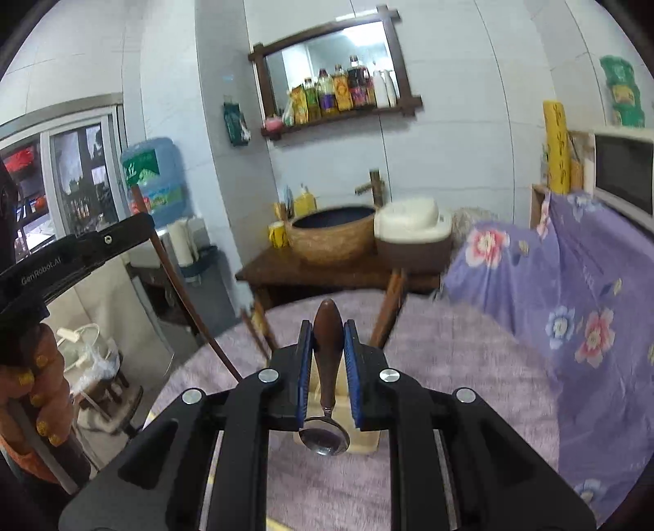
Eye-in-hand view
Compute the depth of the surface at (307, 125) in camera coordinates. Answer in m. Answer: Roughly 1.020 m
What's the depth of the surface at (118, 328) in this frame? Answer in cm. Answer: Roughly 86.4 cm
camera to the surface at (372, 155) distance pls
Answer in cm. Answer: Roughly 105.6 cm
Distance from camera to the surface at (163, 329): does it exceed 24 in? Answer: Yep
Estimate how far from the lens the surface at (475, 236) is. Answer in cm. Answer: Roughly 65.8 cm
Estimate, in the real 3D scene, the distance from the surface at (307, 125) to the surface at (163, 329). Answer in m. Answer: Roughly 1.245 m
